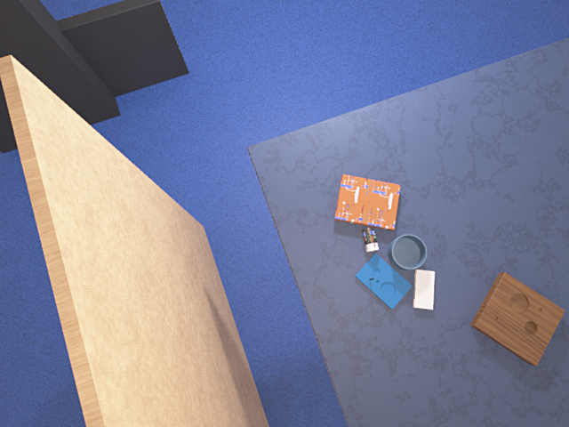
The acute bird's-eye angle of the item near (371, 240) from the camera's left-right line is 79°.
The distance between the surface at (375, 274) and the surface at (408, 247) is 11.8 cm.
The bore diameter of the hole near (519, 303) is 5.0 cm.
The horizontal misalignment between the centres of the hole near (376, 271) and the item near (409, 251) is 9.3 cm.
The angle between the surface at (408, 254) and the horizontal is 0°.
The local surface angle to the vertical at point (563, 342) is 90°.
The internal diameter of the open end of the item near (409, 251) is 8.6 cm.
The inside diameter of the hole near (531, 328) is 3.4 cm.
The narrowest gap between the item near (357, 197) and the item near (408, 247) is 2.3 cm.
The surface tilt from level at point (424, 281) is 0°.
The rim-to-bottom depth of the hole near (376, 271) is 0.4 cm.
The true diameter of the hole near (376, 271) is 1.9 cm.
